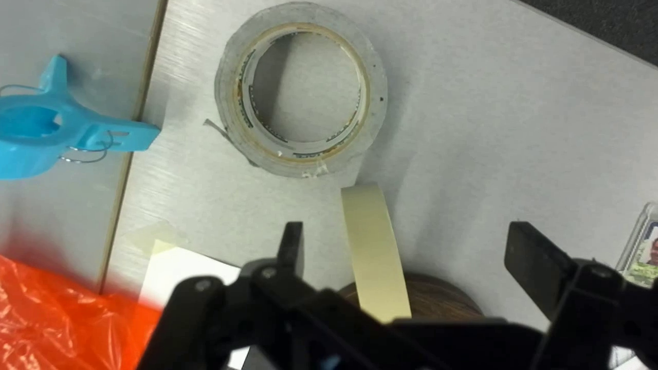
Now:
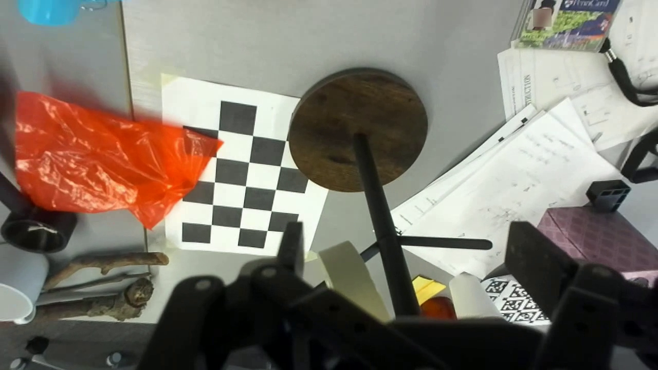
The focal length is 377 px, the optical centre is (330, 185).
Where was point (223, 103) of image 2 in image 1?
hidden
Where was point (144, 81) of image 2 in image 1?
[131, 246]
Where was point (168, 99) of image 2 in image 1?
[155, 273]
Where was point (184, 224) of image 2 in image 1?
out of view
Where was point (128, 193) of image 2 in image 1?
out of view
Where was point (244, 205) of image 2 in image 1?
out of view
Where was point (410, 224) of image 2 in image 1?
out of view
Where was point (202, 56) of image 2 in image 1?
[214, 228]
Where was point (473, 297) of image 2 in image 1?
out of view
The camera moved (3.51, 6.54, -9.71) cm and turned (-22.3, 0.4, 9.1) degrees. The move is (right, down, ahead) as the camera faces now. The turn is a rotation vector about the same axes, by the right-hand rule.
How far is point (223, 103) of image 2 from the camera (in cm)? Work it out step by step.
Same point in image 1: hidden, so can't triangulate
Depth ≈ 42.3 cm
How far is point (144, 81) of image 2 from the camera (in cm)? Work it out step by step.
Same point in image 1: (131, 246)
Lens distortion: small
Without the rotation = (131, 246) rotated by (22.3, -0.4, -9.1) degrees = (129, 129)
Shift in y = 129 - 81 = 48 px
Pixels from centre = 129 - 185 = -56 px
Depth = (focal length × move down - pixels from centre × move ahead) / shift = (377 × 6.54 - (-56) × (-9.71)) / 48 = (2465.58 - 543.76) / 48 = 1921.82 / 48 = 40.0 cm
